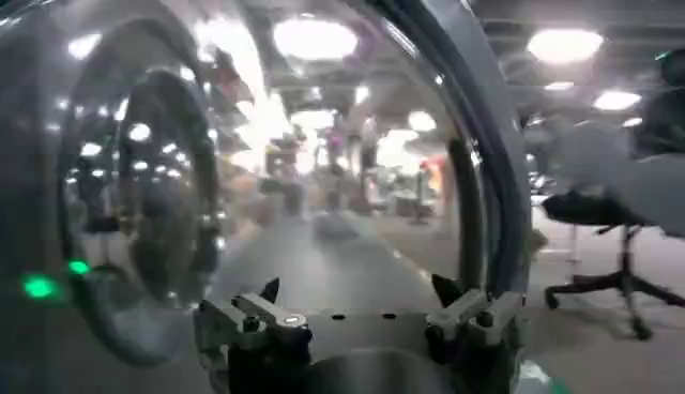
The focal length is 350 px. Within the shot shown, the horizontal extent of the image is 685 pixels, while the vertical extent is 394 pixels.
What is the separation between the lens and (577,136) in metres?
0.569

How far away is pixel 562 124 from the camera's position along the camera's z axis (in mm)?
592
